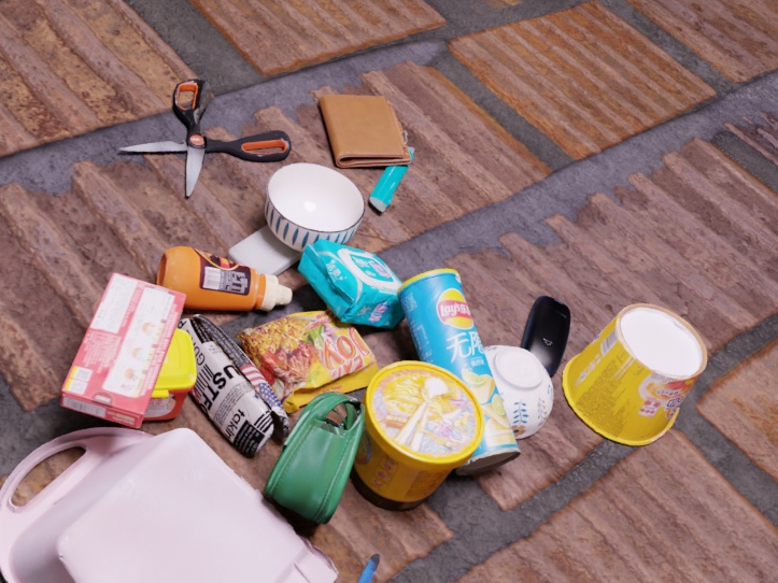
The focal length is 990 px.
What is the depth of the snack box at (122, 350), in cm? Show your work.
Edge pixels: (146, 282), (98, 418)
Actual size parallel to the image plane ≈ 13.4 cm
Size in the image = √((146 − 98)² + (418 − 282)²) = 144 px
Depth = focal length × actual size / size in the image = 990 × 13.4 / 144 = 92.1 cm
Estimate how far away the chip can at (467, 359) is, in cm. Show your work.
Edge pixels: (425, 271), (492, 468)
Actual size parallel to the image plane ≈ 22.0 cm
Size in the image = √((492 − 425)² + (468 − 271)²) = 208 px
Depth = focal length × actual size / size in the image = 990 × 22.0 / 208 = 104.7 cm
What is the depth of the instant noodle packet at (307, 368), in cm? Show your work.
Edge pixels: (262, 373), (361, 336)
Actual size parallel to the image plane ≈ 11.4 cm
Size in the image = √((361 − 262)² + (373 − 336)²) = 106 px
Depth = focal length × actual size / size in the image = 990 × 11.4 / 106 = 106.5 cm
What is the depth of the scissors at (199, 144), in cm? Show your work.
Edge pixels: (176, 86), (284, 159)
Actual size parallel to the image plane ≈ 16.8 cm
Size in the image = √((284 − 176)² + (159 − 86)²) = 130 px
Depth = focal length × actual size / size in the image = 990 × 16.8 / 130 = 127.9 cm
